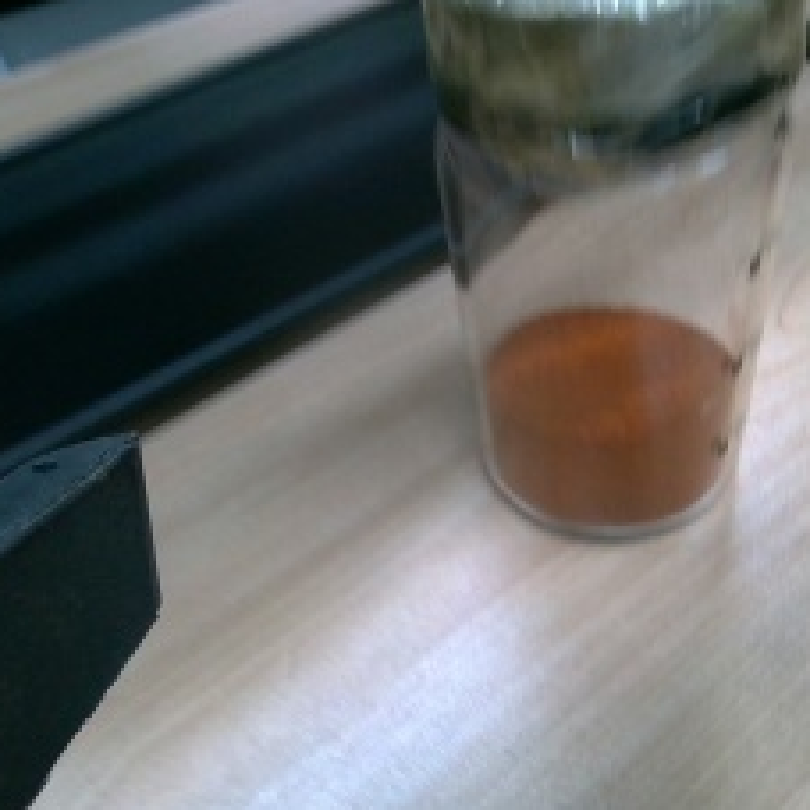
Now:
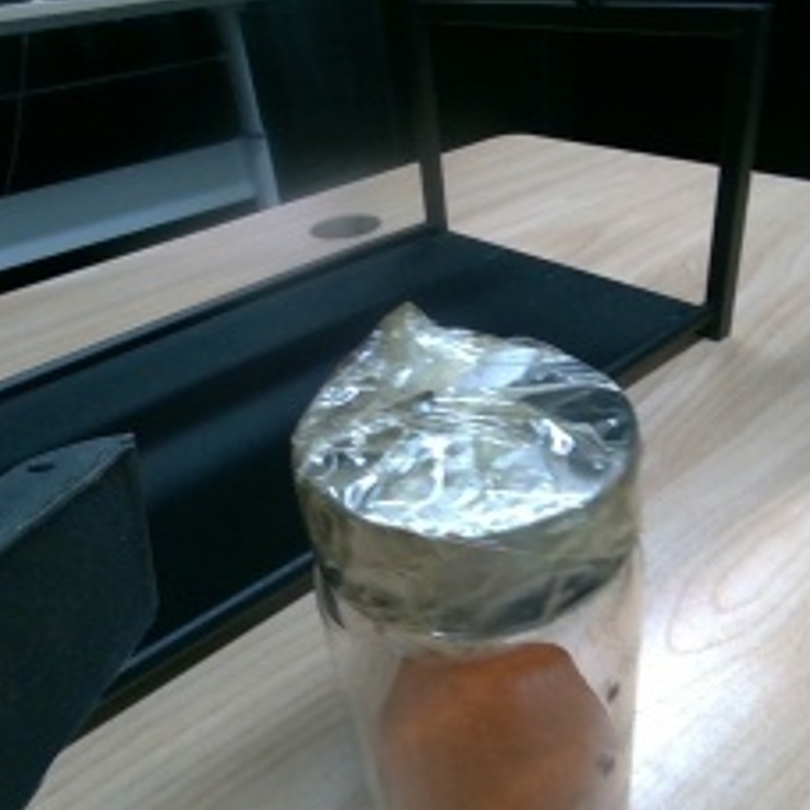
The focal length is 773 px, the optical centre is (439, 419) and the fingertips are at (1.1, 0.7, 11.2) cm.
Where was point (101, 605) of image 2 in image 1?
[222, 288]
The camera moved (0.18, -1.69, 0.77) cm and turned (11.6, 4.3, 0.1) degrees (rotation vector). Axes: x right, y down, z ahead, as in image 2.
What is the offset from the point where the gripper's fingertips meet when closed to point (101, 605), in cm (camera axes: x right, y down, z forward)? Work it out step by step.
Match in image 1: (222, 288)
Lens distortion: small
Without the rotation = (222, 288) rotated by (-11.6, -4.3, -0.1) degrees = (161, 445)
Parallax in y = 445 - 605 = -160 px
Pixels from centre = 445 - 419 = 26 px
Depth = (focal length · move down - pixels from centre · move ahead) / parallax = (773 · (-1.69) - 26 · 0.77) / (-160) = (-1306.37 - 20.02) / (-160) = -1326.39 / (-160) = 8.3 cm
Right of the camera = (x - centre x) · depth / focal length = (101 - 439) · 8.3 / 773 = -3.6 cm
Down from the camera = (y - centre y) · depth / focal length = (605 - 419) · 8.3 / 773 = 2.0 cm
Offset = (right, down, depth) - fingertips = (-3.6, 2.0, 8.3) - (1.1, 0.7, 11.2) = (-4.7, 1.3, -2.9) cm
Would the fingertips close on that exact spot? maybe
